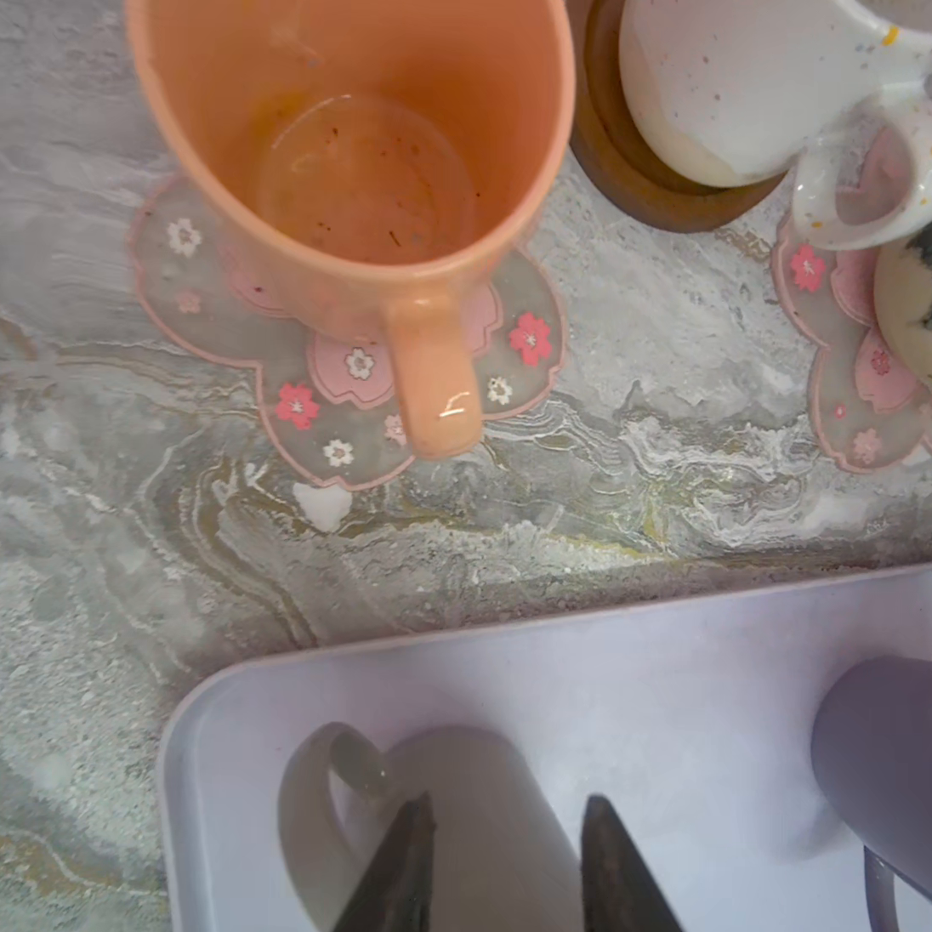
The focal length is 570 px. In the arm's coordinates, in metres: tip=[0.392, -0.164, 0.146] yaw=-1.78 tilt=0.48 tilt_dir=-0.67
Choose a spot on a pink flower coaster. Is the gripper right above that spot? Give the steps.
Pink flower coaster: pixel (333, 398)
Going straight down, the gripper lands at: (427, 635)
Error right in the picture ≈ -0.033 m
Error up in the picture ≈ 0.081 m
Picture right, in the arm's axes = (cos(yaw), sin(yaw)) = (cos(-1.78), sin(-1.78)) = (-0.208, -0.978)
Picture up, in the arm's axes = (-sin(yaw), cos(yaw)) = (0.978, -0.208)
Move = error right * picture right + error up * picture up = -0.033 * (-0.208, -0.978) + 0.081 * (0.978, -0.208) = (0.086, 0.015) m
Target = tip + move = (0.392, -0.164) + (0.086, 0.015) = (0.478, -0.149) m
Distance to move = sqrt(0.086^2 + 0.015^2) = 0.087 m
Lined up (within 0.02 m)? 0.087 >= 0.02, so no
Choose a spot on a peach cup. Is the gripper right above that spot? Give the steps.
Peach cup: pixel (353, 151)
Going straight down, the gripper lands at: (427, 635)
Error right in the picture ≈ -0.025 m
Error up in the picture ≈ 0.159 m
Picture right, in the arm's axes = (cos(yaw), sin(yaw)) = (cos(-1.78), sin(-1.78)) = (-0.208, -0.978)
Picture up, in the arm's axes = (-sin(yaw), cos(yaw)) = (0.978, -0.208)
Move = error right * picture right + error up * picture up = -0.025 * (-0.208, -0.978) + 0.159 * (0.978, -0.208) = (0.161, -0.009) m
Target = tip + move = (0.392, -0.164) + (0.161, -0.009) = (0.553, -0.173) m
Distance to move = sqrt(0.161^2 + (-0.009)^2) = 0.161 m
Lined up (within 0.02 m)? 0.161 >= 0.02, so no
